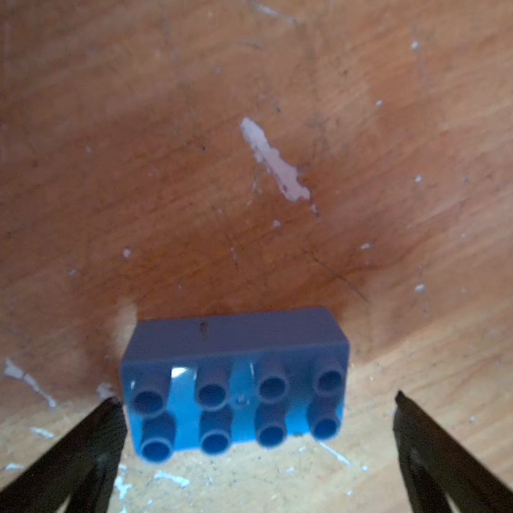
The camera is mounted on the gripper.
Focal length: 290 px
[request] How far apart are the fingertips and the blue brick? Round it.
[reply] 3cm
